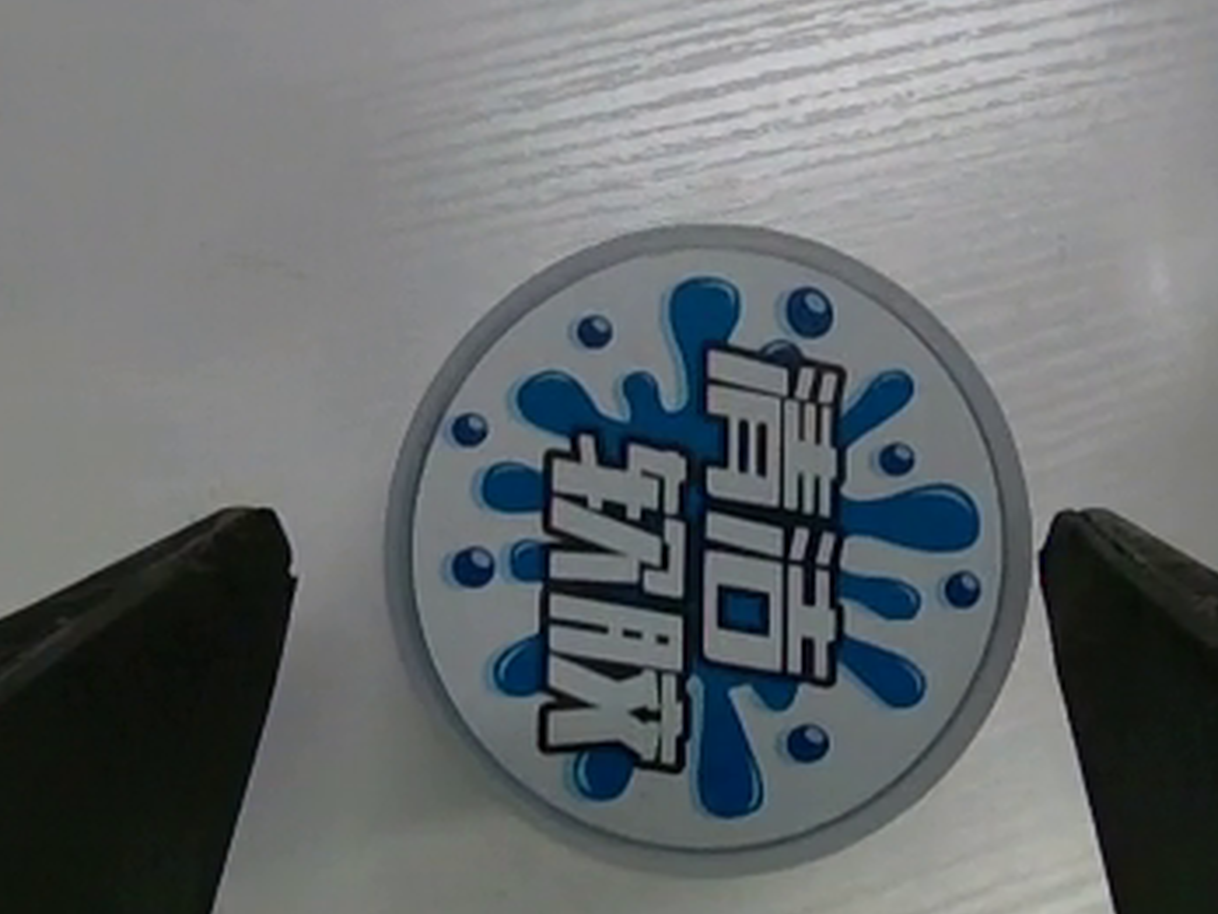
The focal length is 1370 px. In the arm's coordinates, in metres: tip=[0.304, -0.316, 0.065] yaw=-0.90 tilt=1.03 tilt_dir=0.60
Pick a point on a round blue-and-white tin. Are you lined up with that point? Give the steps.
Round blue-and-white tin: at (715, 548)
Where the gripper would land if lowered straight down: (659, 536)
Gap right in the picture: about 0.004 m
Gap up in the picture: about -0.002 m
Picture right, in the arm's axes = (cos(yaw), sin(yaw)) = (cos(-0.90), sin(-0.90)) = (0.622, -0.783)
Picture up, in the arm's axes = (-sin(yaw), cos(yaw)) = (0.783, 0.622)
Move = gap right * picture right + gap up * picture up = 0.004 * (0.622, -0.783) + (-0.002) * (0.783, 0.622) = (0.001, -0.004) m
Target = tip + move = (0.304, -0.316) + (0.001, -0.004) = (0.305, -0.320) m
Length of the move = sqrt(0.001^2 + (-0.004)^2) = 0.004 m
Lined up (within 0.02 m)? 0.004 < 0.02, so yes
